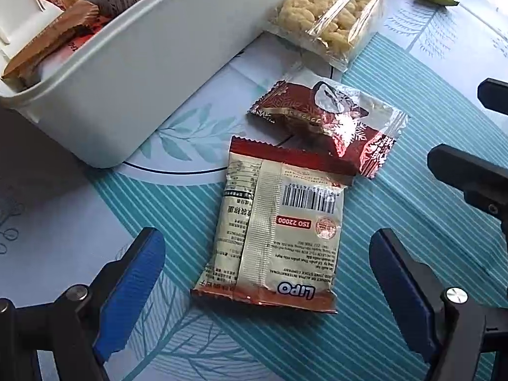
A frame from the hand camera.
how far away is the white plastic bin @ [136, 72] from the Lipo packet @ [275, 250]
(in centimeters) 10.1 cm.
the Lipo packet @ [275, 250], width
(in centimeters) 5.8 cm.
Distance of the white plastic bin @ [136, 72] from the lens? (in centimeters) 12.1 cm.
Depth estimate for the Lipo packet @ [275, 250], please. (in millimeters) 134 mm.
